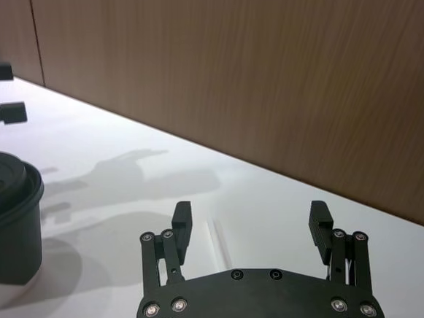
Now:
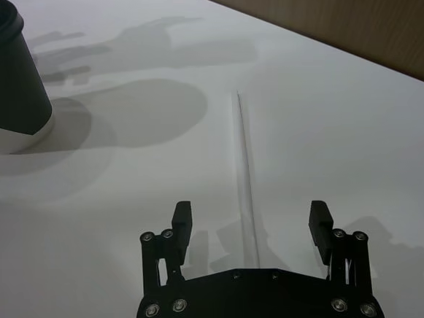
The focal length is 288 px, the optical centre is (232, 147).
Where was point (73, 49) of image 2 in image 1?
[49, 186]
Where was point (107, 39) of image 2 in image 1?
[82, 173]
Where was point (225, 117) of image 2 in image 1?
[206, 244]
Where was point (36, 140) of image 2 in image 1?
[25, 290]
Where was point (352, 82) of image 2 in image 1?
[298, 203]
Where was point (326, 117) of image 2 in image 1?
[287, 237]
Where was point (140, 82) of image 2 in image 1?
[122, 216]
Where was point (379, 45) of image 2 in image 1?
[311, 173]
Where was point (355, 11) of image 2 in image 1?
[291, 149]
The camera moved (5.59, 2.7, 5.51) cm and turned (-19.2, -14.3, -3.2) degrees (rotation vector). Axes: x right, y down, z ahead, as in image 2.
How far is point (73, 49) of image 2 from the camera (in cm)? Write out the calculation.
Same point in image 1: (49, 186)
Lens distortion: small
Without the rotation = (49, 186) rotated by (19.2, 14.3, 3.2) degrees = (137, 82)
Shift in x = 137 - 73 = 64 px
Pixels from centre = 137 - 232 = -95 px
Depth = (focal length * move right - pixels from centre * move ahead) / shift = (288 * 5.59 - (-95) * 5.51) / 64 = (1609.92 - (-523.45)) / 64 = 2133.37 / 64 = 33.3 cm
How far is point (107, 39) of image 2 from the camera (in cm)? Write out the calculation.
Same point in image 1: (82, 173)
Lens distortion: small
Without the rotation = (82, 173) rotated by (19.2, 14.3, 3.2) degrees = (163, 71)
Shift in x = 163 - 107 = 56 px
Pixels from centre = 163 - 232 = -69 px
Depth = (focal length * move right - pixels from centre * move ahead) / shift = (288 * 5.59 - (-69) * 5.51) / 56 = (1609.92 - (-380.19)) / 56 = 1990.11 / 56 = 35.5 cm
